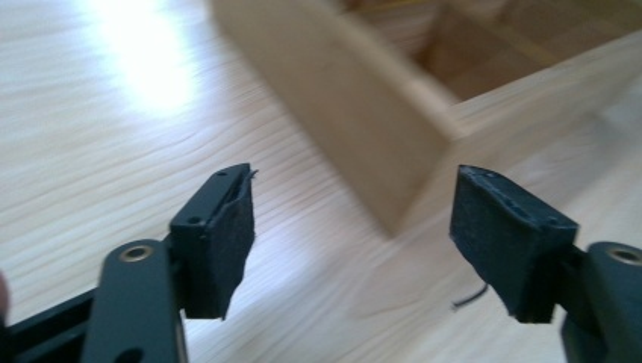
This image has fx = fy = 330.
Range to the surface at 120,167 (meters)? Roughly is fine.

0.17 meters

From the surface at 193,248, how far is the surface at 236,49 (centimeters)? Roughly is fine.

21 centimeters

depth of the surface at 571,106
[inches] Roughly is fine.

7 inches

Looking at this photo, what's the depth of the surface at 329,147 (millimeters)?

188 millimeters

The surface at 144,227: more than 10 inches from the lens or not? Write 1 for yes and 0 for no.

0

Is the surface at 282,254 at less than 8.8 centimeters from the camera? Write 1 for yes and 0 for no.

0

